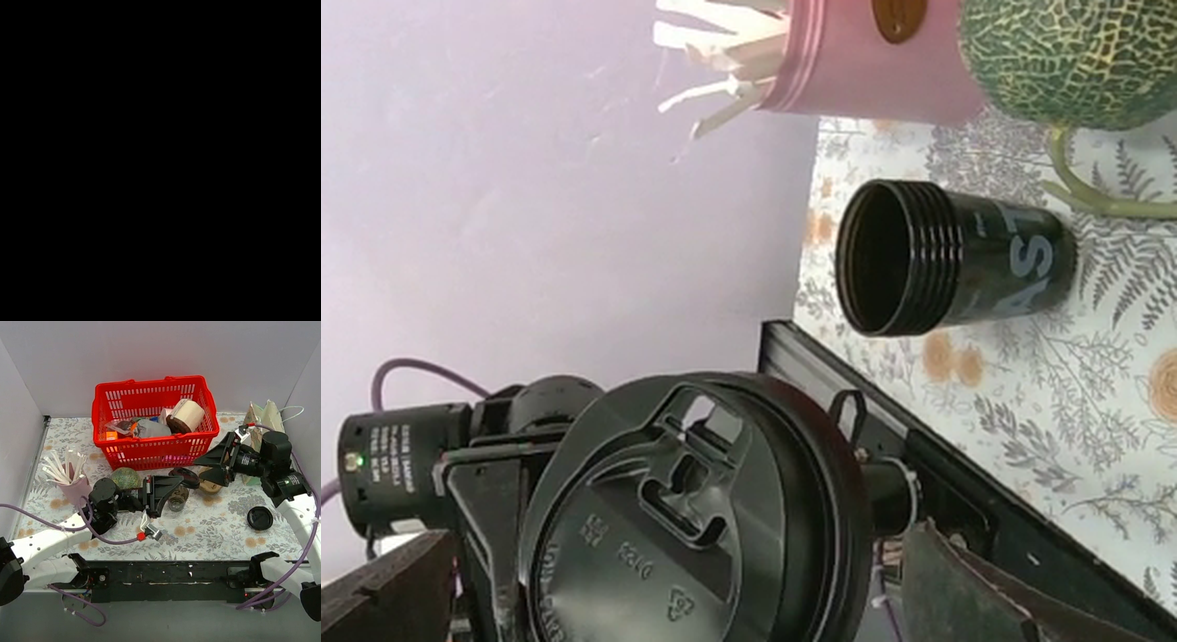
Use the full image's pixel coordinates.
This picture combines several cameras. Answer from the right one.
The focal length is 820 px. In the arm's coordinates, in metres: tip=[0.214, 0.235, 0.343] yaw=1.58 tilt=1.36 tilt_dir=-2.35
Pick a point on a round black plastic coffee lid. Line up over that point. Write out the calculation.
Round black plastic coffee lid: at (686, 557)
Going straight down, the gripper lands at: (803, 536)
Error right in the image ~ -0.026 m
Error up in the image ~ -0.009 m
Image right, in the arm's axes = (cos(yaw), sin(yaw)) = (cos(1.58), sin(1.58)) = (-0.009, 1.000)
Image up, in the arm's axes = (-sin(yaw), cos(yaw)) = (-1.000, -0.009)
Move = error right * image right + error up * image up = -0.026 * (-0.009, 1.000) + (-0.009) * (-1.000, -0.009) = (0.009, -0.026) m
Goal = tip + move = (0.214, 0.235) + (0.009, -0.026) = (0.223, 0.209) m
Distance to move = sqrt(0.009**2 + (-0.026)**2) = 0.028 m
Lined up before moving (within 0.02 m)? 0.028 >= 0.02, so no
